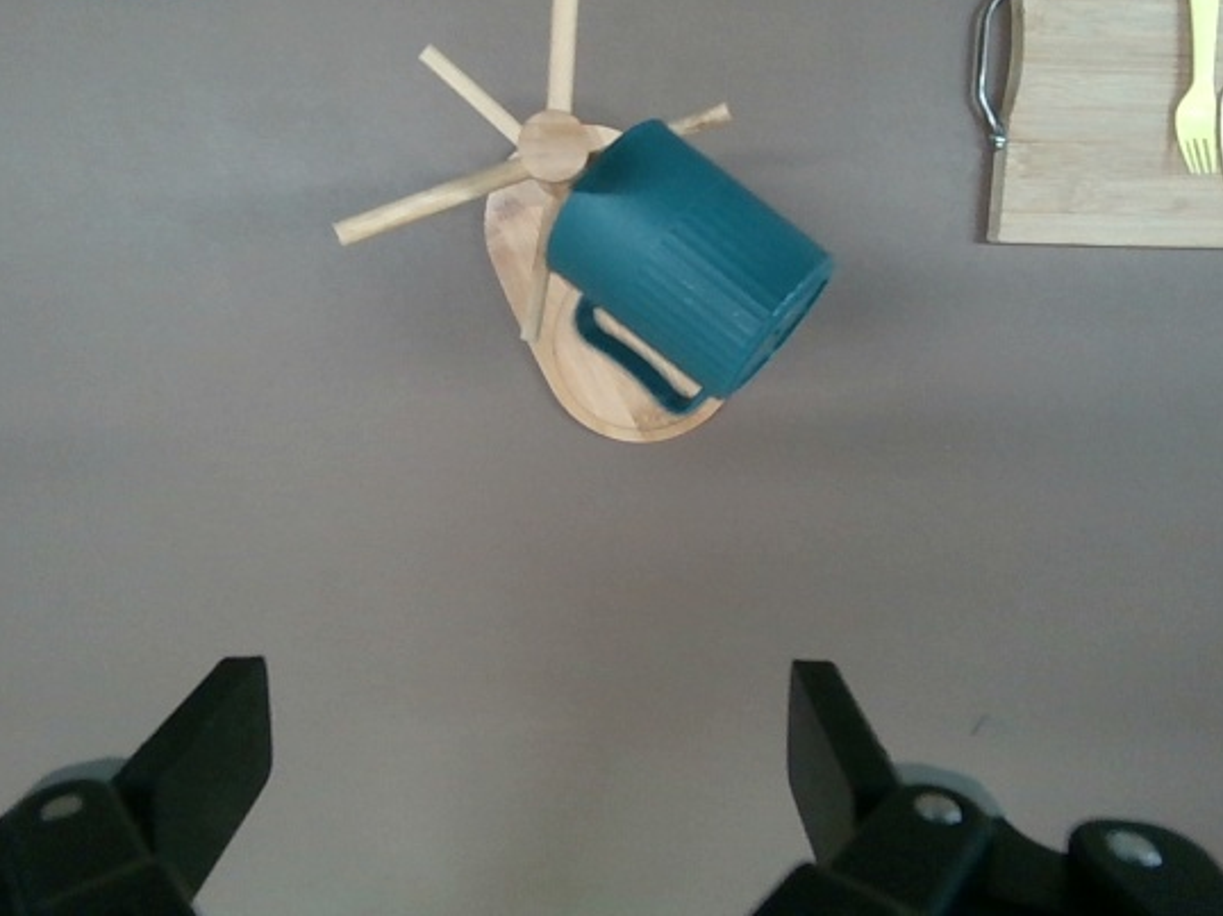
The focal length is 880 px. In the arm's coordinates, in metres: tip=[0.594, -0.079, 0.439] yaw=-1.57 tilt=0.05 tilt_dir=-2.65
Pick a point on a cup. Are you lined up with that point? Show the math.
Cup: at (664, 244)
Spot straight below the gripper: (554, 387)
Error right in the image: about 0.047 m
Error up in the image: about 0.090 m
Image right, in the arm's axes = (cos(yaw), sin(yaw)) = (cos(-1.57), sin(-1.57)) = (0.001, -1.000)
Image up, in the arm's axes = (-sin(yaw), cos(yaw)) = (1.000, 0.001)
Move = error right * image right + error up * image up = 0.047 * (0.001, -1.000) + 0.090 * (1.000, 0.001) = (0.090, -0.047) m
New position = tip + move = (0.594, -0.079) + (0.090, -0.047) = (0.684, -0.126) m
Length of the move = sqrt(0.090^2 + (-0.047)^2) = 0.102 m
Lined up (within 0.02 m)? 0.102 >= 0.02, so no
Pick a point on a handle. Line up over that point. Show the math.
Handle: at (601, 335)
Spot straight below the gripper: (554, 387)
Error right in the image: about 0.024 m
Error up in the image: about 0.051 m
Image right, in the arm's axes = (cos(yaw), sin(yaw)) = (cos(-1.57), sin(-1.57)) = (0.001, -1.000)
Image up, in the arm's axes = (-sin(yaw), cos(yaw)) = (1.000, 0.001)
Move = error right * image right + error up * image up = 0.024 * (0.001, -1.000) + 0.051 * (1.000, 0.001) = (0.051, -0.024) m
New position = tip + move = (0.594, -0.079) + (0.051, -0.024) = (0.645, -0.103) m
Length of the move = sqrt(0.051^2 + (-0.024)^2) = 0.056 m
Lined up before the move (within 0.02 m)? 0.056 >= 0.02, so no
